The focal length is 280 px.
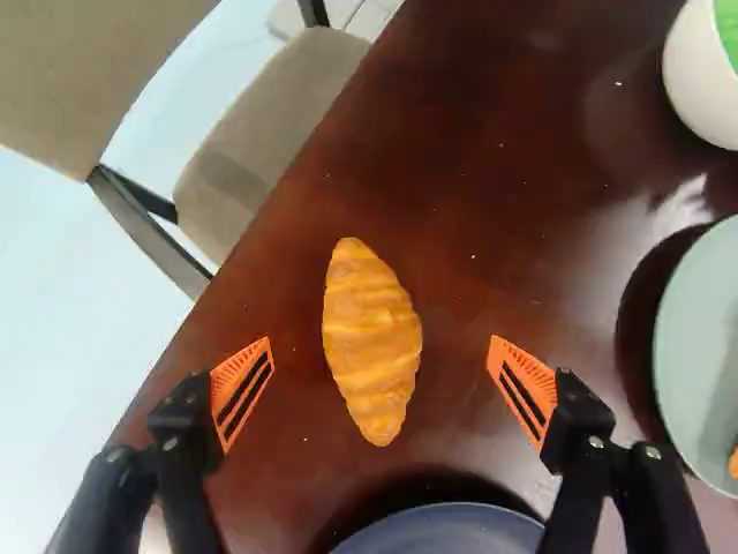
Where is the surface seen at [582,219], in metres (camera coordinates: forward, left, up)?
(0.231, -0.171, 0.057)

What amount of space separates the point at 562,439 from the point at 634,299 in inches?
7.70

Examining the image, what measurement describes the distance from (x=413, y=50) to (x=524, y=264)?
0.655ft

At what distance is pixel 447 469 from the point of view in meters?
0.212

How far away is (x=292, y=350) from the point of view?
206 millimetres

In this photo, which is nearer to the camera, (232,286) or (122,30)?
(232,286)

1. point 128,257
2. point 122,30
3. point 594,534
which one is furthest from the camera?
point 128,257

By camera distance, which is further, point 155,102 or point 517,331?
point 155,102

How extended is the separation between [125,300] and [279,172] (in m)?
0.714

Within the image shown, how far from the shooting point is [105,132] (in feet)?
1.136

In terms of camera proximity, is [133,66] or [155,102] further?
[155,102]

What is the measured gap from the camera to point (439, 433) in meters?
0.212

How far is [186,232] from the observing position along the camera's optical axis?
488 mm

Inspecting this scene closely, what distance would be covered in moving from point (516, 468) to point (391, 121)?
29.3cm

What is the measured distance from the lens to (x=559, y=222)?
9.04 inches

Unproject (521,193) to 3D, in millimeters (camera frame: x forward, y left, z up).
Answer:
(228, -117, 78)

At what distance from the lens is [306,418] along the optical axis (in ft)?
0.669

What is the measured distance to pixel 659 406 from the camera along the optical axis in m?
0.215

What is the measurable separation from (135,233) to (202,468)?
34.9 cm

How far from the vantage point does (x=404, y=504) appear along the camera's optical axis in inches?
8.18

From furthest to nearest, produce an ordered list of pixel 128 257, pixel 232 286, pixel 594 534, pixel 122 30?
pixel 128 257 → pixel 122 30 → pixel 232 286 → pixel 594 534

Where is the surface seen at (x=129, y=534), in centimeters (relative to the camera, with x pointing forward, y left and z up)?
(9.0, 8.6, -8.5)

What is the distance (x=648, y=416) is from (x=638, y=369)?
0.133 feet
